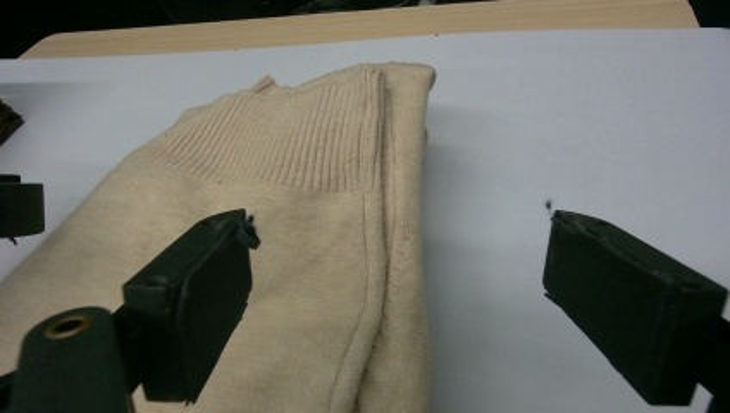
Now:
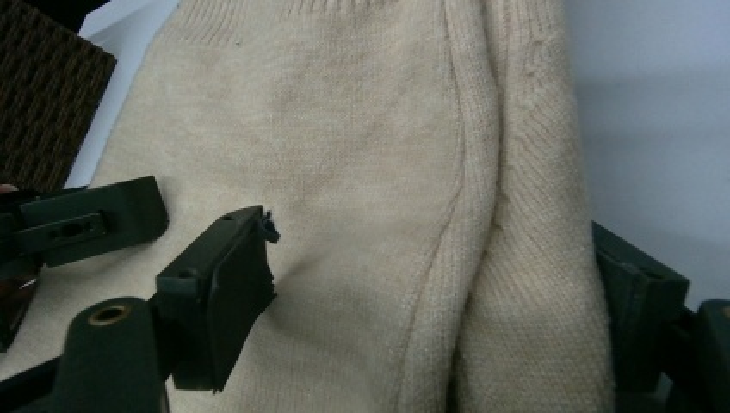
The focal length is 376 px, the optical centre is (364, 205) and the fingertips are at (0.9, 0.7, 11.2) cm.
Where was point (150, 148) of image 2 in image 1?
[114, 237]
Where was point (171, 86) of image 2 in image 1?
[154, 196]
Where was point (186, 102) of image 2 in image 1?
[167, 211]
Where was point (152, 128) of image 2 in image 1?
[120, 221]
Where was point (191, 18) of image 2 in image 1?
[178, 149]
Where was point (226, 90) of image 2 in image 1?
[204, 211]
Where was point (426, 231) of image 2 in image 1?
[344, 330]
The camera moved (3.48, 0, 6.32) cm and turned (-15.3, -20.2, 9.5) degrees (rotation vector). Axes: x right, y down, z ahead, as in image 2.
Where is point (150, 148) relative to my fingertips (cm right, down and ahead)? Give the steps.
In image 1: (114, 237)
Lens distortion: small
Corrected for the turn = (114, 237) rotated by (15.3, 20.2, -9.5) degrees = (274, 163)
Disparity in x = 274 − 150 = 124 px
Pixels from centre = 274 − 364 = -90 px
Depth = (focal length × move right − pixels from centre × move ahead) ÷ disparity = (376 × 3.48 − (-90) × 6.32) ÷ 124 = (1308.48 − (-568.8)) ÷ 124 = 1877.28 ÷ 124 = 15.1 cm
Right of the camera = (x − centre x) × depth ÷ focal length = (150 − 364) × 15.1 ÷ 376 = -8.6 cm
Down from the camera = (y − centre y) × depth ÷ focal length = (148 − 205) × 15.1 ÷ 376 = -2.3 cm
From the fingertips = (right, down, depth) − fingertips = (-8.6, -2.3, 15.1) − (0.9, 0.7, 11.2) = (-9.5, -3.0, 3.9) cm
Between the fingers? no
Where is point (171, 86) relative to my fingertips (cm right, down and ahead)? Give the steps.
In image 1: (154, 196)
Lens distortion: small
Corrected for the turn = (154, 196) rotated by (15.3, 20.2, -9.5) degrees = (294, 121)
Disparity in x = 294 − 171 = 123 px
Pixels from centre = 294 − 364 = -70 px
Depth = (focal length × move right − pixels from centre × move ahead) ÷ disparity = (376 × 3.48 − (-70) × 6.32) ÷ 123 = (1308.48 − (-442.4)) ÷ 123 = 1750.88 ÷ 123 = 14.2 cm
Right of the camera = (x − centre x) × depth ÷ focal length = (171 − 364) × 14.2 ÷ 376 = -7.3 cm
Down from the camera = (y − centre y) × depth ÷ focal length = (86 − 205) × 14.2 ÷ 376 = -4.5 cm
From the fingertips = (right, down, depth) − fingertips = (-7.3, -4.5, 14.2) − (0.9, 0.7, 11.2) = (-8.2, -5.2, 3.0) cm
Between the fingers? no
